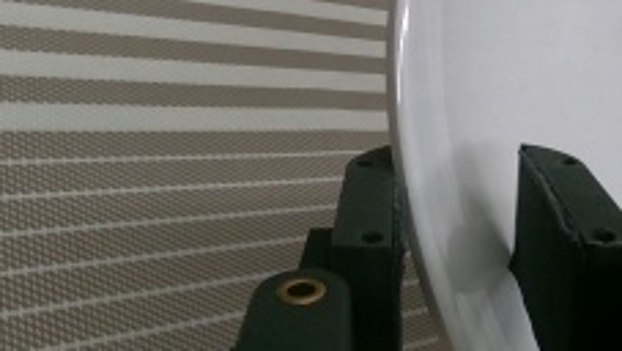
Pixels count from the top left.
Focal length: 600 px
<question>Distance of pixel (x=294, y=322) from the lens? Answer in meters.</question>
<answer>Close to 0.066 m.</answer>
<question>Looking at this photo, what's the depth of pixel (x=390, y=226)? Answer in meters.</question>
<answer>About 0.079 m from the camera.</answer>
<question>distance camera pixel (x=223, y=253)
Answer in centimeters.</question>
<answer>Looks like 23.0 cm.</answer>
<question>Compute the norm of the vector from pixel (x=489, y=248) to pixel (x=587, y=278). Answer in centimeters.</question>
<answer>Just about 2.9 cm.</answer>
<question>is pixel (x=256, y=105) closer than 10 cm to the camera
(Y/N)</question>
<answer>N</answer>
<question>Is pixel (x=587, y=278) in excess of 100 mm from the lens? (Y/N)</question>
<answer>N</answer>
